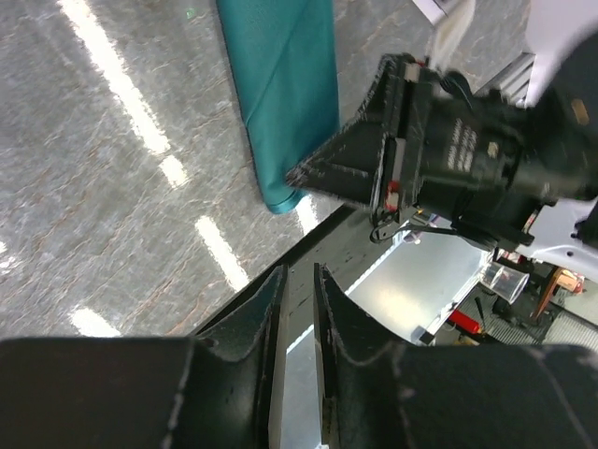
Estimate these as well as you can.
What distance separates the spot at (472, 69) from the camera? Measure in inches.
18.4
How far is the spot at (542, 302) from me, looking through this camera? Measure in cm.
362.3
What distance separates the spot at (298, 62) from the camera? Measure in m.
0.260
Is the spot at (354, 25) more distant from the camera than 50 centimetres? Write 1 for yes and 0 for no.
0
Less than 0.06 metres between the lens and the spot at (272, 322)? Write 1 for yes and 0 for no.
0
